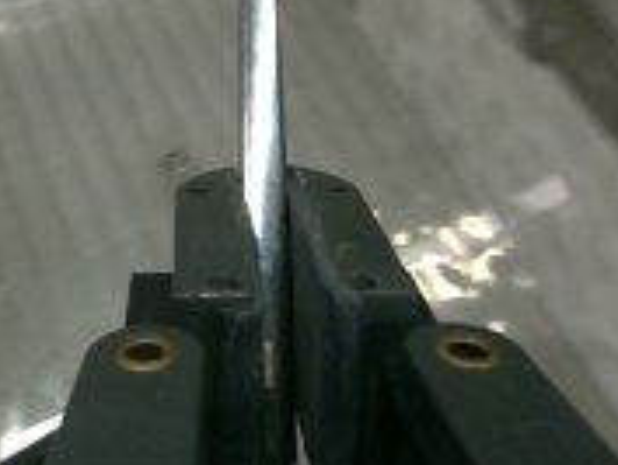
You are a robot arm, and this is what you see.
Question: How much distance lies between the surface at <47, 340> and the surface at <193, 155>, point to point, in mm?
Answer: Roughly 66 mm in a straight line.

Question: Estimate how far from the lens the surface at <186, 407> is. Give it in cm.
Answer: Estimated at 6.4 cm.

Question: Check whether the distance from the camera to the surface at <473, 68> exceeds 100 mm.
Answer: yes

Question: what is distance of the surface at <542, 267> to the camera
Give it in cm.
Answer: 21.4 cm or so.

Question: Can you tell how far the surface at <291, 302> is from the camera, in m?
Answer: Somewhere near 0.094 m.

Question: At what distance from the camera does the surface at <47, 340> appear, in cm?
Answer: Depth: 18.8 cm.

